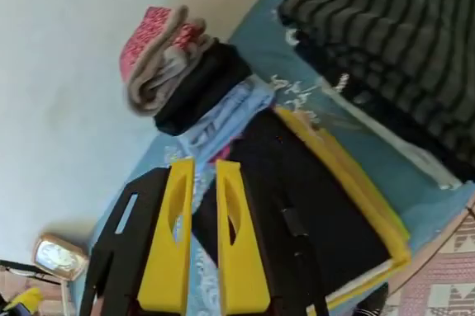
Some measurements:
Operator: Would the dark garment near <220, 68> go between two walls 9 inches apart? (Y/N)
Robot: Y
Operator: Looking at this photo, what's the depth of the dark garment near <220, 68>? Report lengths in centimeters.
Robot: about 48.1 centimeters
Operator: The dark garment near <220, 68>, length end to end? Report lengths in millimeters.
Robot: about 252 millimeters
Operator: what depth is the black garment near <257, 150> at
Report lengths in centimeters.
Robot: about 41.3 centimeters
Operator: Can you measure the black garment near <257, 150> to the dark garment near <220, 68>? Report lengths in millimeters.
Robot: about 208 millimeters
